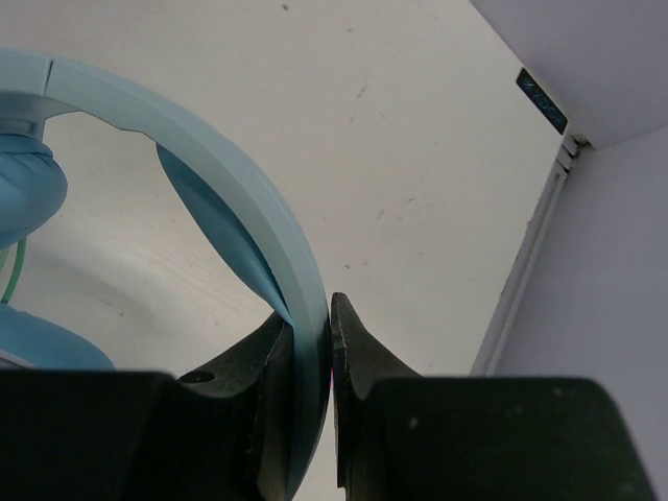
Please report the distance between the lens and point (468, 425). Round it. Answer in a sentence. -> It's roughly 3 cm from the lens.
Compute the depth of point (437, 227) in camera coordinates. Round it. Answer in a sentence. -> The depth is 46 cm.
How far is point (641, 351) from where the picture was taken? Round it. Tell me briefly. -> 39 cm from the camera.
